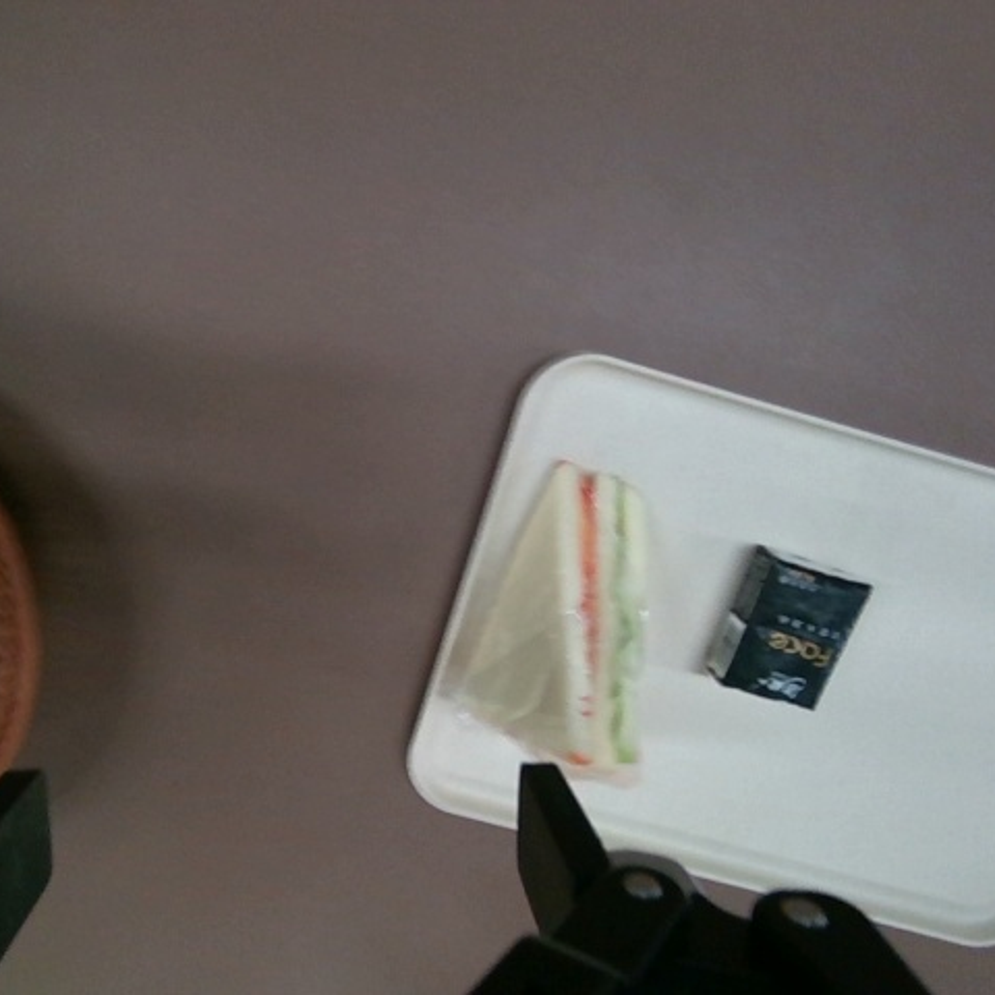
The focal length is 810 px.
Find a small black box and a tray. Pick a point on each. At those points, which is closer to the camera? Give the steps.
Small black box: pixel (790, 620), depth ≈ 41.4 cm
Tray: pixel (896, 799), depth ≈ 45.7 cm
Compare the depths: 41.4 < 45.7
Closer: small black box
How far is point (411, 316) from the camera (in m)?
0.402
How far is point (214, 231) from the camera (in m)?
0.395
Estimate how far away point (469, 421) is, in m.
0.414
